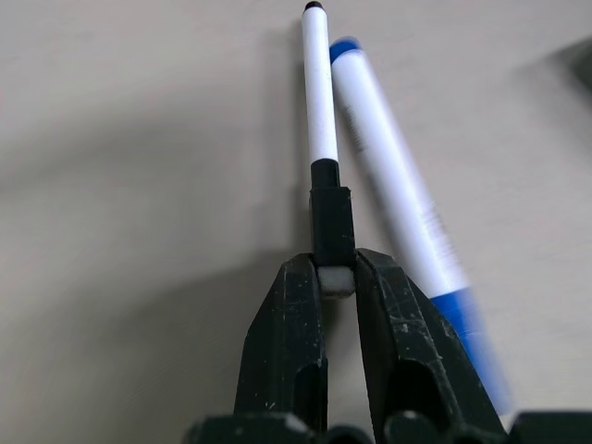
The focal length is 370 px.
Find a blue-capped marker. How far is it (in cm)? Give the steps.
Position in the image: (399, 185)
Edges: (390, 241), (438, 219)
Size in the image = √((438 - 390)² + (241 - 219)²) = 53 px
True size ≈ 1.6 cm
Depth = focal length · true size / size in the image = 370 · 1.6 / 53 = 11.2 cm
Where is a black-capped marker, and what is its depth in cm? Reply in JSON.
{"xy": [319, 92], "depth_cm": 11.5}
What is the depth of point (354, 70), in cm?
12.4
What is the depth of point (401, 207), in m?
0.109
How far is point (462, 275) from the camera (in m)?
0.107
